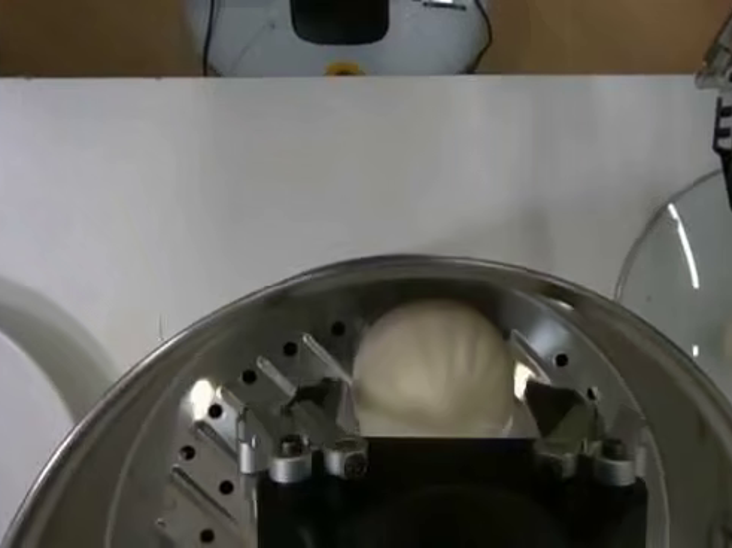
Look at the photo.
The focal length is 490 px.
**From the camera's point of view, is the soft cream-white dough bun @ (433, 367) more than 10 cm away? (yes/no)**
Yes.

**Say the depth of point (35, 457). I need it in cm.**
36.4 cm.

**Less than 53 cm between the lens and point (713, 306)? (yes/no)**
Yes.

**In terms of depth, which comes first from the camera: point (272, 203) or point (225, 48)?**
Point (272, 203).

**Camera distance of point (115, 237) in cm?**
37.8 cm.

